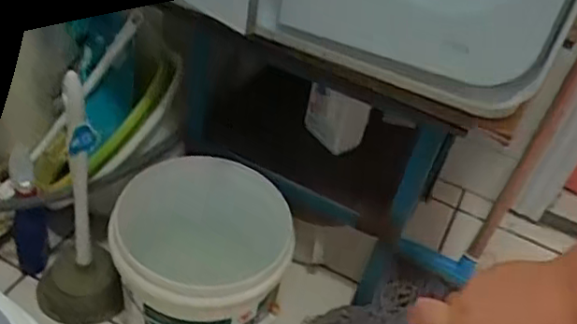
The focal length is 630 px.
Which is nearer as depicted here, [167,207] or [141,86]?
[167,207]

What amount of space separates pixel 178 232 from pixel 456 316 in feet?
2.863

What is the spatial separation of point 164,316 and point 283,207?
0.945ft

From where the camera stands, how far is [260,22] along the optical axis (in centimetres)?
87.4

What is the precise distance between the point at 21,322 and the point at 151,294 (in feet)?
1.004

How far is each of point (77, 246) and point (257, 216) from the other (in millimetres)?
316

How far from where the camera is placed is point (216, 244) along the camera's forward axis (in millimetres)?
1244

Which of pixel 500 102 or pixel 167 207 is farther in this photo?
pixel 167 207

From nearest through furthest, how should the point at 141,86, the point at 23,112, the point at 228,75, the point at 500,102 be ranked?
the point at 500,102 < the point at 228,75 < the point at 23,112 < the point at 141,86

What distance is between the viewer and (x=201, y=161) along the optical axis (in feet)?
3.525

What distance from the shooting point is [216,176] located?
109.6 cm

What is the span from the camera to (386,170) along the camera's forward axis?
135.1 cm

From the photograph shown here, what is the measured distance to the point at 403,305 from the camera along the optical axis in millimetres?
1084

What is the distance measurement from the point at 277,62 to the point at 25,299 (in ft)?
2.098

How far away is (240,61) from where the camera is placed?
1.009 m

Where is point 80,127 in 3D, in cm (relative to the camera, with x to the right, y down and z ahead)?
(-29.6, -4.9, 89.1)

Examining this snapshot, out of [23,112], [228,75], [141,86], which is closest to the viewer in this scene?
[228,75]

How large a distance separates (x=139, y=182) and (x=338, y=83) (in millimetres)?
472

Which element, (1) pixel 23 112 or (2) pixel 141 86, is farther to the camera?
(2) pixel 141 86

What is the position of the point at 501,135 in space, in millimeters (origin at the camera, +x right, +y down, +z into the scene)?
(269, -33, 798)

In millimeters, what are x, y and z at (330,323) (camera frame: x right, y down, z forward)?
(74, 283, 1097)

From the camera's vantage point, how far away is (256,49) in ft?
3.115

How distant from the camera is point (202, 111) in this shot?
1216 mm
